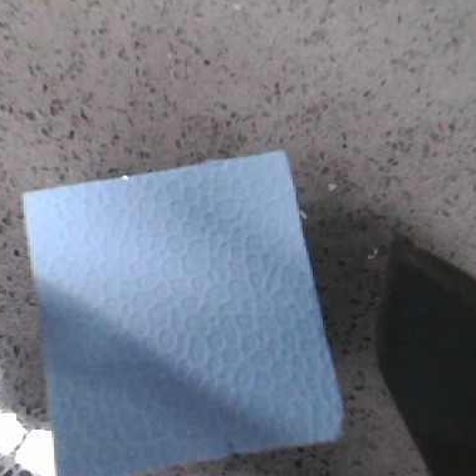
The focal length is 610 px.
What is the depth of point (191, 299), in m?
0.130
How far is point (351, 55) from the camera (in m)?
0.210
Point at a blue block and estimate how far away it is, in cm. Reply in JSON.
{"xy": [187, 356], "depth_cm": 12.7}
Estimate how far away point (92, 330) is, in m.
0.128
